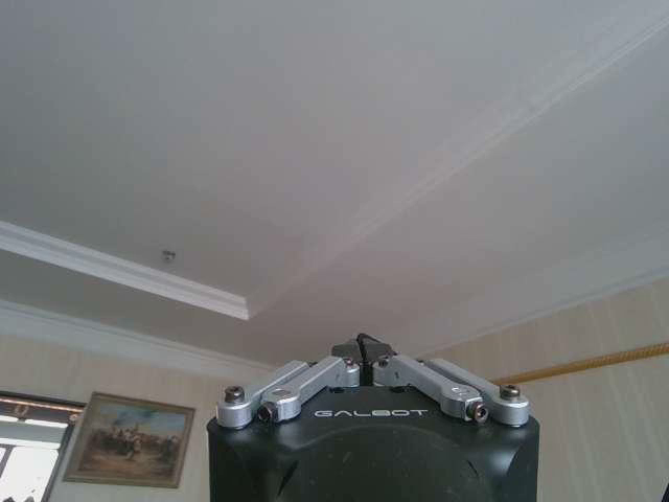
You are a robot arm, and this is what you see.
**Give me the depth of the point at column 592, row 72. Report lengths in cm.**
Roughly 129.7 centimeters.

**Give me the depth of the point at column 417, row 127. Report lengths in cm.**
Roughly 161.2 centimeters.

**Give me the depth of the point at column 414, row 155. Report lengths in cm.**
Roughly 173.3 centimeters.

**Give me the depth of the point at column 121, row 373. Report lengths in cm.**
Roughly 324.9 centimeters.

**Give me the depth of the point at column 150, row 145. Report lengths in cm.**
Roughly 176.5 centimeters.

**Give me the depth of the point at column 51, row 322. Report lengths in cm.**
Roughly 309.2 centimeters.

